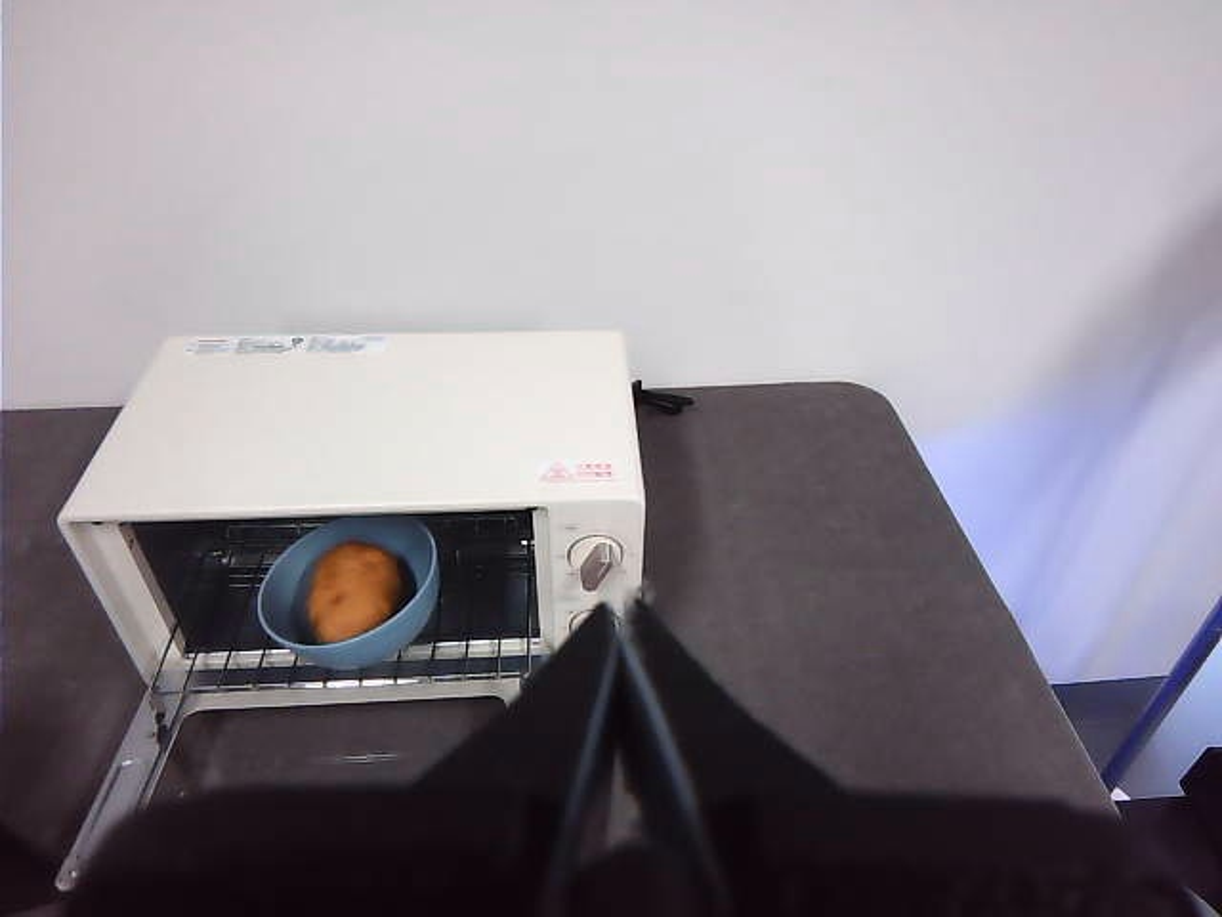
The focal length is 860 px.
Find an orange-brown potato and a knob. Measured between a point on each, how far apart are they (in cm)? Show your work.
Orange-brown potato: at (358, 583), depth ≈ 55.8 cm
Knob: at (592, 554), depth ≈ 57.2 cm
Gap in the image plane ≈ 15.2 cm
Depth gap = 57.2 - 55.8 = 1.4 cm
Distance = sqrt(gap in the image plane^2 + depth gap^2) = sqrt(15.2^2 + 1.4^2) = 15.3 cm
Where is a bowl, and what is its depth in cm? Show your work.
Position in the image: (401, 535)
Edges: (258, 592), (438, 592)
Size in pixels = 438 - 258 = 180 px
Physical size ≈ 11.4 cm
Depth = focal length * physical size / size in pixels = 860 * 11.4 / 180 = 54.5 cm
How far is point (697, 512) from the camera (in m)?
0.842
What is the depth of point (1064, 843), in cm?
5.5
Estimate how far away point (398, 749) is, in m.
0.633
